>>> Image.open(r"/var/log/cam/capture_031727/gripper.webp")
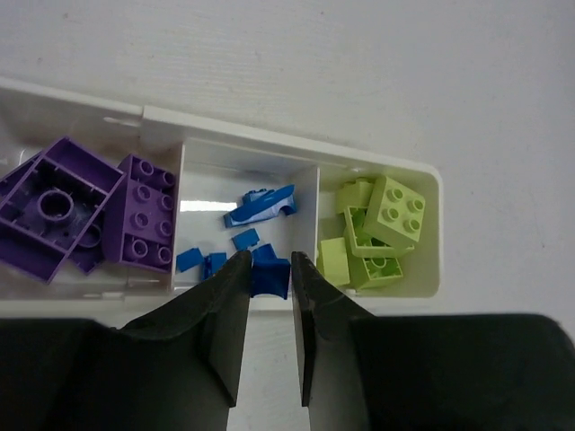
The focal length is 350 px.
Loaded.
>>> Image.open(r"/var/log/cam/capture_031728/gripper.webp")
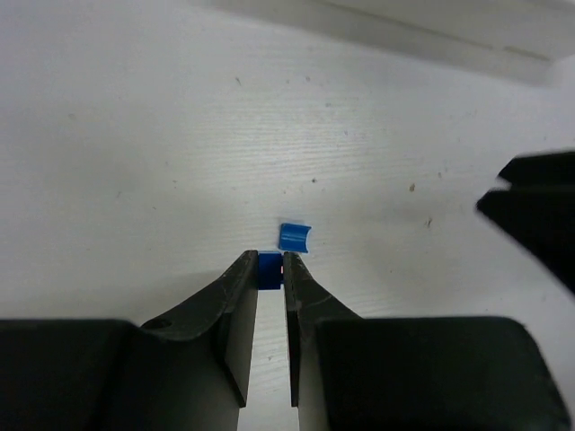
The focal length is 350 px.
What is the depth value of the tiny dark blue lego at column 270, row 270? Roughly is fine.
147 millimetres
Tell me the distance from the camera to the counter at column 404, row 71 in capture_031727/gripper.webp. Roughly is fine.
332 millimetres
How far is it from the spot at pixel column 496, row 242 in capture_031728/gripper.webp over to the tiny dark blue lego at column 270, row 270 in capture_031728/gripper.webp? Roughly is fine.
193 millimetres
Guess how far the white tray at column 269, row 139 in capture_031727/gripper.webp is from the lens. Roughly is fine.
198 millimetres
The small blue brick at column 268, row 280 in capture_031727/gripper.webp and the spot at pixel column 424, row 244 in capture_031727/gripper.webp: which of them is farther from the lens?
The spot at pixel column 424, row 244 in capture_031727/gripper.webp
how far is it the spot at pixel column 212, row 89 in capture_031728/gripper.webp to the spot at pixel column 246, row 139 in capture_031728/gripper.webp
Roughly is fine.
34 millimetres
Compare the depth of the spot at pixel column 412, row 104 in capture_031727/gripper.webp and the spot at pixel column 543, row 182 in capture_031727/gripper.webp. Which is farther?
The spot at pixel column 543, row 182 in capture_031727/gripper.webp
